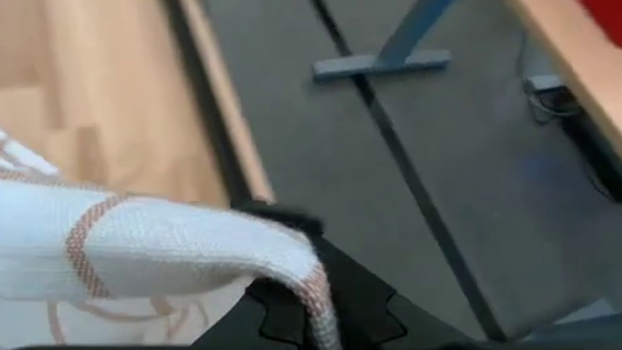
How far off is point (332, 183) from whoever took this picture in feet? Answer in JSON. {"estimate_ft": 4.7}
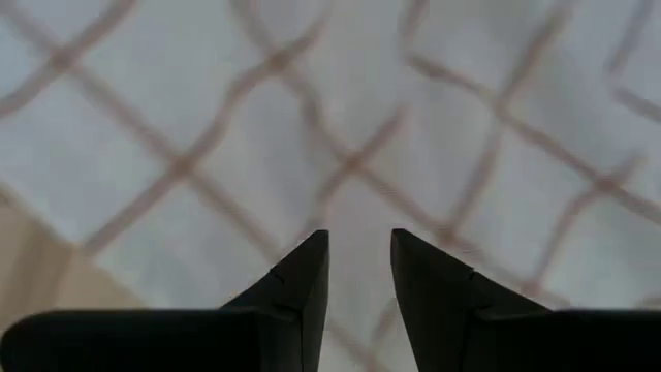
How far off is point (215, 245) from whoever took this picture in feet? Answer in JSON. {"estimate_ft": 0.4}
